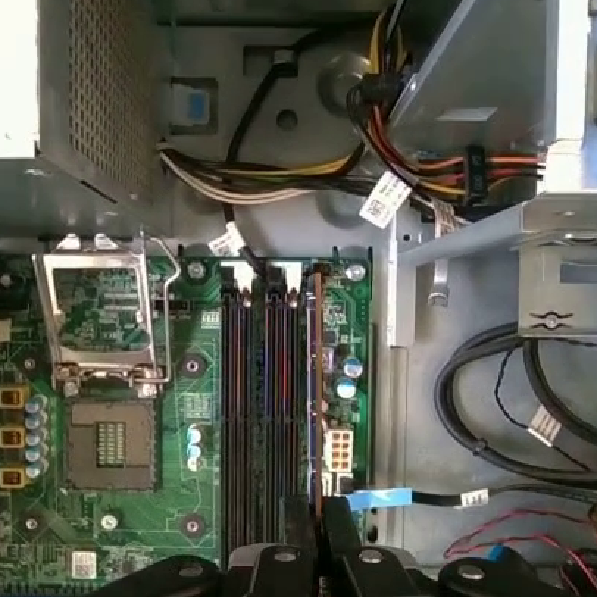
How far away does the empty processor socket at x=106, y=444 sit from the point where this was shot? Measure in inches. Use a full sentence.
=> The empty processor socket at x=106, y=444 is at a depth of 10.5 inches.
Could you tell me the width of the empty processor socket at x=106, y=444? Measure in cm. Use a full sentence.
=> The empty processor socket at x=106, y=444 is roughly 4.0 centimeters across.
